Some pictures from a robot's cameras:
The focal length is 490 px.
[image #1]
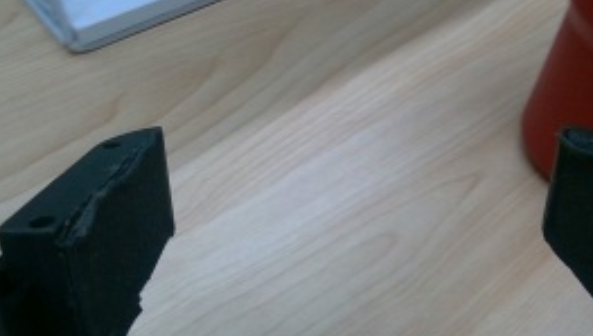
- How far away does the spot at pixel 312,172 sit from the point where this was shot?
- about 8.2 inches
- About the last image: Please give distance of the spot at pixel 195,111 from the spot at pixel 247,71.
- about 1.5 inches
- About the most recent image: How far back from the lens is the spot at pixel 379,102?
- about 9.2 inches
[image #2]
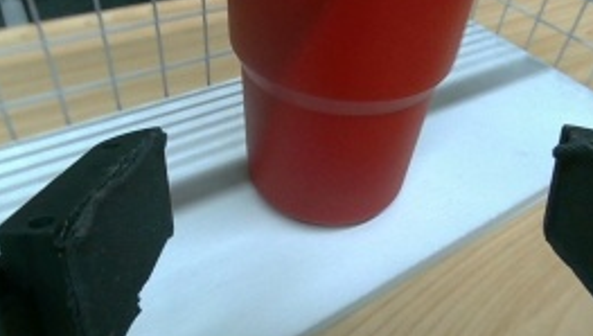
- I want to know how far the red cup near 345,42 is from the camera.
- about 5.8 inches
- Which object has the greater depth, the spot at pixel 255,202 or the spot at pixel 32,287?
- the spot at pixel 255,202
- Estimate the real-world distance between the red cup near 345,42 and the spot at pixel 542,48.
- about 11.0 inches
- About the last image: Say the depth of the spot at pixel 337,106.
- about 6.5 inches
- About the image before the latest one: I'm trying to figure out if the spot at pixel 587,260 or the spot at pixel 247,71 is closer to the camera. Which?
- the spot at pixel 587,260
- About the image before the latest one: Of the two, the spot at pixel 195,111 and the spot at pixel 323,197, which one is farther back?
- the spot at pixel 195,111
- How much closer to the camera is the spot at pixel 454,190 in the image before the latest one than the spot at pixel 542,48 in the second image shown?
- 6.3 inches
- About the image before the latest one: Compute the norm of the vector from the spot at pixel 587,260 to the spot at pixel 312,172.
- about 5.1 inches
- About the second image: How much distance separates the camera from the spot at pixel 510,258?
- about 8.6 inches
